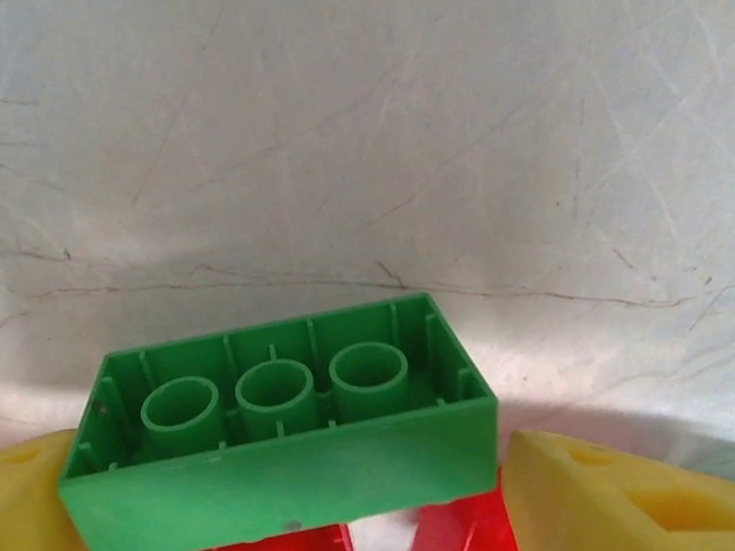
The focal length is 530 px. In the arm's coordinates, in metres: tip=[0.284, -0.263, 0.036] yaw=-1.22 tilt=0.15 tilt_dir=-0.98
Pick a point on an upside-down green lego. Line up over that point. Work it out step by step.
Upside-down green lego: at (279, 427)
Where the gripper would land: (302, 458)
Offset right in the image ≈ -0.005 m
Offset up in the image ≈ 0.015 m
Image right, in the arm's axes = (cos(yaw), sin(yaw)) = (cos(-1.22), sin(-1.22)) = (0.344, -0.939)
Image up, in the arm's axes = (-sin(yaw), cos(yaw)) = (0.939, 0.344)
Move = offset right · image right + offset up · image up = -0.005 · (0.344, -0.939) + 0.015 · (0.939, 0.344) = (0.012, 0.010) m
Target = tip + move = (0.284, -0.263) + (0.012, 0.010) = (0.296, -0.253) m
Distance to move = √(0.012² + 0.010²) = 0.016 m
Already lined up (within 0.02 m)? 0.016 < 0.02, so yes
